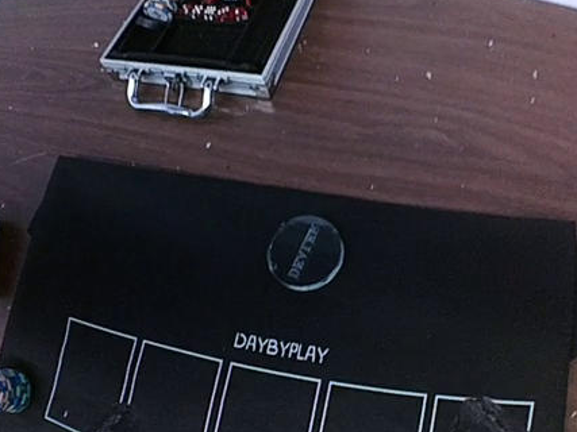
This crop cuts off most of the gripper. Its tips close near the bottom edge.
[request] fingers to the silver case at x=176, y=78 how far
(Unit: cm)
[reply] about 41 centimeters
